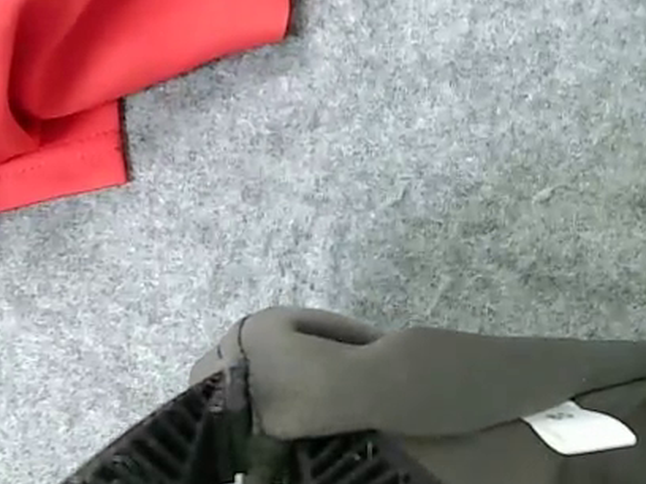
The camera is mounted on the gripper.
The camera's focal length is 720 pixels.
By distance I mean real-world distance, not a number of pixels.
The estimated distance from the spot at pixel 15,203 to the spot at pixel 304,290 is 9.9 cm.
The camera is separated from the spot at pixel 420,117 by 22.9 cm.
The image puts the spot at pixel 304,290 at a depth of 23.2 cm.
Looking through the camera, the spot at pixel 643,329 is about 22.8 cm away.
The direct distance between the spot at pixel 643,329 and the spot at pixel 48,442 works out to 19.7 cm.
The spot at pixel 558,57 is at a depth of 22.7 cm.
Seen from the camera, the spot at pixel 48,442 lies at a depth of 23.8 cm.
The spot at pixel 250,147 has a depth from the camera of 23.2 cm.
